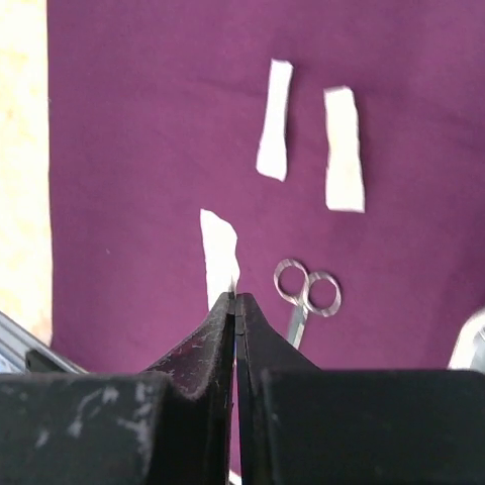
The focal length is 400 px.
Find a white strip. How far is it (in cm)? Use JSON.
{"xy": [271, 157], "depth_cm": 26.2}
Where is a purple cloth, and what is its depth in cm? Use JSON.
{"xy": [460, 83], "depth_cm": 19.7}
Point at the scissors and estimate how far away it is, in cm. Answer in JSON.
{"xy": [302, 302], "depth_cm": 27.7}
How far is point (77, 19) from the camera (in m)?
0.326
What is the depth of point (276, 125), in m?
0.254
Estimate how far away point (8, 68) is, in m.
0.393
